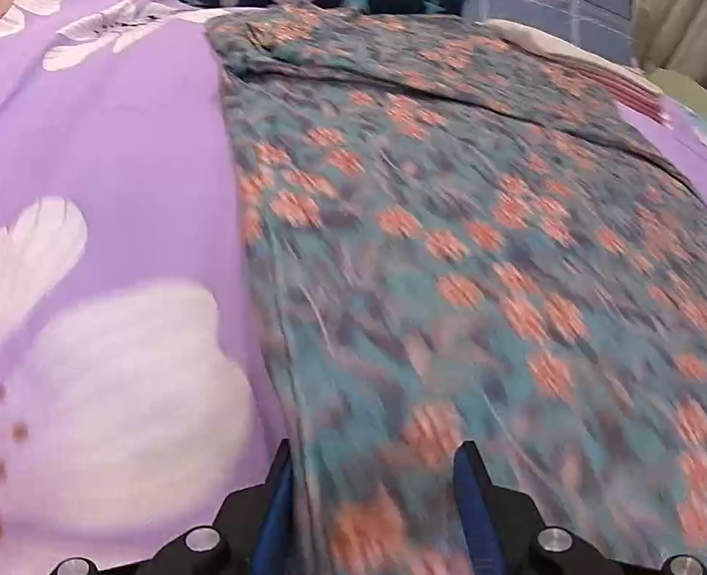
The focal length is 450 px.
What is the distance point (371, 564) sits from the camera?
9.1 centimetres

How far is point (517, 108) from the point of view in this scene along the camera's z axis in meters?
0.333

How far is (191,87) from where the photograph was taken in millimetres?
255

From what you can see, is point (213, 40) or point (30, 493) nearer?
point (30, 493)

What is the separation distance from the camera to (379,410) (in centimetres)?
12.1

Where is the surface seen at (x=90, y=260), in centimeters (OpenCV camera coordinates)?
(-9.9, -1.2, 15.0)

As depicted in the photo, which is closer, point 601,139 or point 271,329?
point 271,329

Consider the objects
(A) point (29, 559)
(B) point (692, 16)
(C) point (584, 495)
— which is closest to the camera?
(A) point (29, 559)

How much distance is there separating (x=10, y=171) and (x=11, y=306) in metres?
0.108

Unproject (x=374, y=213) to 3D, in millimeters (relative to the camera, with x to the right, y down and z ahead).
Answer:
(8, -31, 187)

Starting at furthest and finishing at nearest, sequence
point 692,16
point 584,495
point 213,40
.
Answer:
1. point 692,16
2. point 213,40
3. point 584,495

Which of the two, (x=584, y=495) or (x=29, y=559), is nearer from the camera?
(x=29, y=559)

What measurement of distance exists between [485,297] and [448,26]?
39.4cm

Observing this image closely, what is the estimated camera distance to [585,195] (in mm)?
254

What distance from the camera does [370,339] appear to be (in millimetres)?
139

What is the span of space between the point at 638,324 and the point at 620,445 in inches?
2.92

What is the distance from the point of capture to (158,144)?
20.6 cm

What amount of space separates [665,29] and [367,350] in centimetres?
189.8

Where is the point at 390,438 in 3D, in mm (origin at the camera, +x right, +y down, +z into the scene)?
(10, 40, 115)

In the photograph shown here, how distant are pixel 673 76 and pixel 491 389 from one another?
159.2 centimetres

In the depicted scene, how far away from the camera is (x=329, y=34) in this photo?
357mm

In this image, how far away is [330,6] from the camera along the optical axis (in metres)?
0.474

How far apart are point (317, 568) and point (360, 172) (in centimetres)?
16.7
